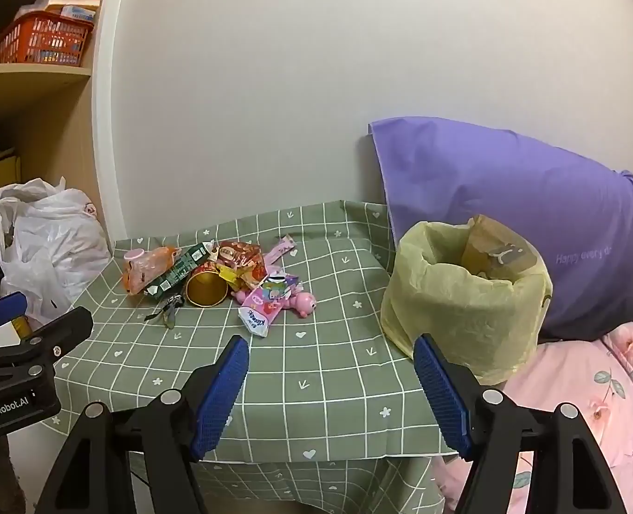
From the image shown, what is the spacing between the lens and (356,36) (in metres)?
0.465

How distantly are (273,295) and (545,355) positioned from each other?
0.631 m

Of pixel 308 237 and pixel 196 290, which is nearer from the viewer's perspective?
pixel 196 290

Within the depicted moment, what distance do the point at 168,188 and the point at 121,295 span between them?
0.256 m

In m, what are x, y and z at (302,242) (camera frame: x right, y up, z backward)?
(-0.027, 0.028, -0.571)

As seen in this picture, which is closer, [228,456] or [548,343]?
[228,456]

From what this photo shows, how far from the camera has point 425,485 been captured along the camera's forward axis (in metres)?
0.287

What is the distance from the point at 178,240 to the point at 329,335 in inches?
16.27

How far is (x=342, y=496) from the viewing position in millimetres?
400

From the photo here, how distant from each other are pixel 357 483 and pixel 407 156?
612 mm

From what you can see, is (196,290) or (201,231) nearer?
(196,290)

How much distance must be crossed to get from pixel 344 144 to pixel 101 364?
599 mm

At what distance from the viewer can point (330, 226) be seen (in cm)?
58.8

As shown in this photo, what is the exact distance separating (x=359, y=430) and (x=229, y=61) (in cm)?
67.1

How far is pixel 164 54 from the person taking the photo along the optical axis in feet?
1.442

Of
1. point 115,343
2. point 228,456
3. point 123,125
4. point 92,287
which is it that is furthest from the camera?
point 123,125

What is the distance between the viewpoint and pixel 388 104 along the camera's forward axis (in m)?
0.530

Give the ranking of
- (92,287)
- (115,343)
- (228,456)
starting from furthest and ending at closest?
(92,287), (115,343), (228,456)

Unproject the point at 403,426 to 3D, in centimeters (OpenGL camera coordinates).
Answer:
(10.3, -20.3, -28.9)

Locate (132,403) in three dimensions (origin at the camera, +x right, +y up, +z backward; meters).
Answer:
(-0.243, -0.186, -0.281)

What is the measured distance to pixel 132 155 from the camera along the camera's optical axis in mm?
528

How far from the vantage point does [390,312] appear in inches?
14.67

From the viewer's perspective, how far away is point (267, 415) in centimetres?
29.1
